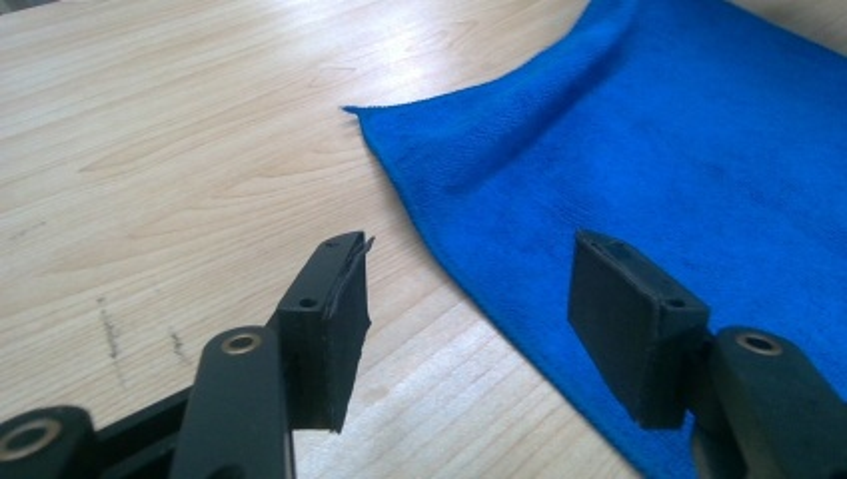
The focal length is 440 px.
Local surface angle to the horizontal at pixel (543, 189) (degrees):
1
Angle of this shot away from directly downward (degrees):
35
